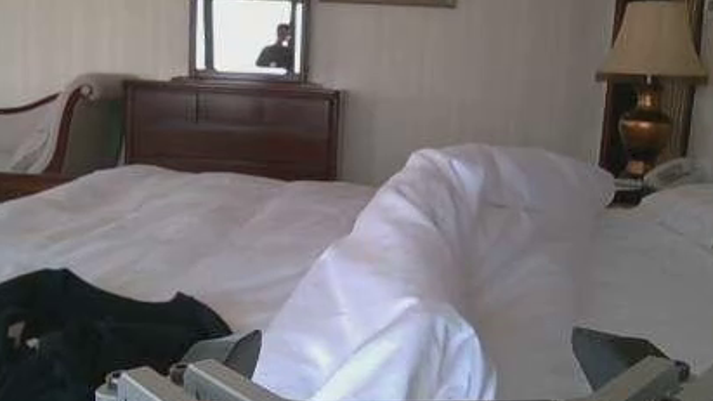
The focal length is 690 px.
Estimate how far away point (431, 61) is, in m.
3.994
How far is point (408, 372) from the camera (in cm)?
47.9
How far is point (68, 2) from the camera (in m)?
3.959
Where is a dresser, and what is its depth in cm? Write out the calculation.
Position in the image: (271, 129)
Opposite edges: (125, 125), (337, 133)
Apparent size = √((337 - 125)² + (133 - 125)²) = 212 px
Physical size ≈ 112.1 cm
Depth = focal length × physical size / apparent size = 690 × 112.1 / 212 = 364.9 cm
